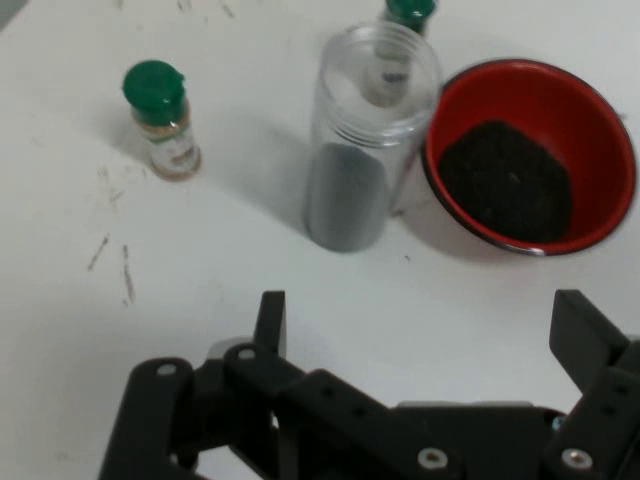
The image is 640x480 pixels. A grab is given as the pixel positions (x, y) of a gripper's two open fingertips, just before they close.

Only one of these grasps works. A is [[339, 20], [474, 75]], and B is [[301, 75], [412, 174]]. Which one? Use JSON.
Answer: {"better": "B", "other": "slips"}

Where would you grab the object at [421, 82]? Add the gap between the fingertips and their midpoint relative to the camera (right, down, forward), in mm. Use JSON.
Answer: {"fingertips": [[297, 86], [449, 128]], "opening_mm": 84, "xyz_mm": [28, -70, 323]}

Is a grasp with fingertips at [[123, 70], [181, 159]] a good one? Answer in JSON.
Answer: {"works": true}

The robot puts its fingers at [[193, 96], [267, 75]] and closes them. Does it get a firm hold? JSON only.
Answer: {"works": false, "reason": "finger_hits_object"}

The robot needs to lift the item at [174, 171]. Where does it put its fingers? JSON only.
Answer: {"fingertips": [[116, 122], [206, 100]]}

